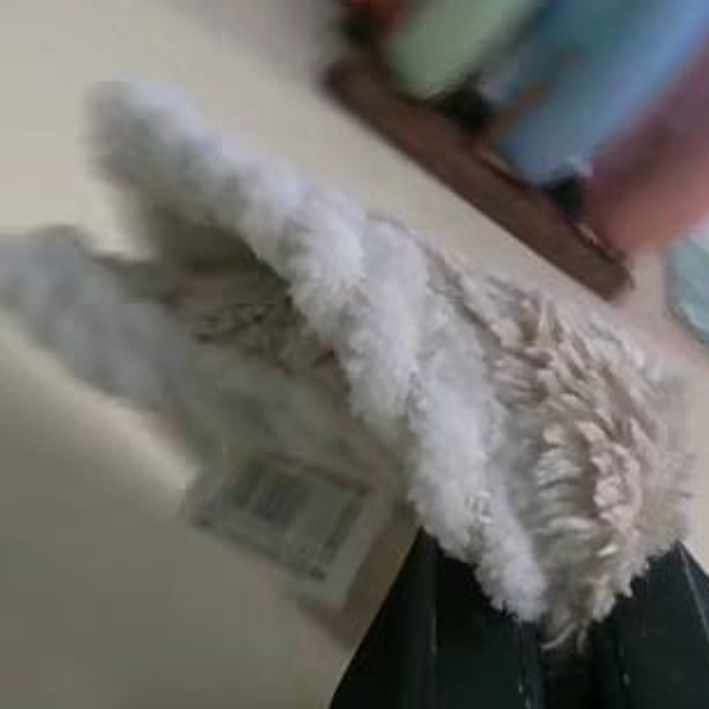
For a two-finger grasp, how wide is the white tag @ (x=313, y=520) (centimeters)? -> About 1.1 cm.
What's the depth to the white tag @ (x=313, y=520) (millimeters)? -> About 100 mm.
